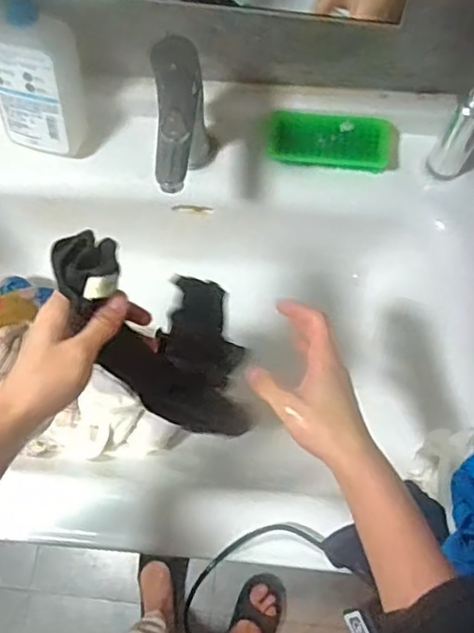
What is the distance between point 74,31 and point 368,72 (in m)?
0.309

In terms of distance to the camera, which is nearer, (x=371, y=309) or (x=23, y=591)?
(x=371, y=309)

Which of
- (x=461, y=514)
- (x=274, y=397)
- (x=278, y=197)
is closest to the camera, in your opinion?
(x=274, y=397)

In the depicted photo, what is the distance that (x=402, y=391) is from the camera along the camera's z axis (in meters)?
0.694

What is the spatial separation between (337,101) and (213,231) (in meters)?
0.205

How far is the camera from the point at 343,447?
448 mm

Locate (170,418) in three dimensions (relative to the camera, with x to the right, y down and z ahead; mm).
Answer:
(-60, 93, 555)

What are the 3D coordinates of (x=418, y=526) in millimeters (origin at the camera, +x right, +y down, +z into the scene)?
(122, 141, 411)

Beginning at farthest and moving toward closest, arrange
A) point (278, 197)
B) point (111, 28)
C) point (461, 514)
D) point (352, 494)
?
point (278, 197) > point (111, 28) > point (461, 514) > point (352, 494)

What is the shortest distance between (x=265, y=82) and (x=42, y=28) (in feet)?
0.765

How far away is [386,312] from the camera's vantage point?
0.725 m

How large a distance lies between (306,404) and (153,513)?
0.699 ft

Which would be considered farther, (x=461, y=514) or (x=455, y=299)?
(x=455, y=299)

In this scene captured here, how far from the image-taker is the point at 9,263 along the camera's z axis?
2.404 feet

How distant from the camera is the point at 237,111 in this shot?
672 millimetres

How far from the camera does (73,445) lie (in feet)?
2.201

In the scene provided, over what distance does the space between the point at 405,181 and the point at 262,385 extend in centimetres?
33.0

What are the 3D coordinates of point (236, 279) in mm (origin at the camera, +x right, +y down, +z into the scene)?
(-1, -47, 780)

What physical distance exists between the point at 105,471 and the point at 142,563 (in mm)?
699

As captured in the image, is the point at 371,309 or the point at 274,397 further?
the point at 371,309

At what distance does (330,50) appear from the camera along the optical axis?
25.24 inches

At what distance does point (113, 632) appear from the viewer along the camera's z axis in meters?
1.250

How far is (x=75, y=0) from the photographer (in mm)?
591
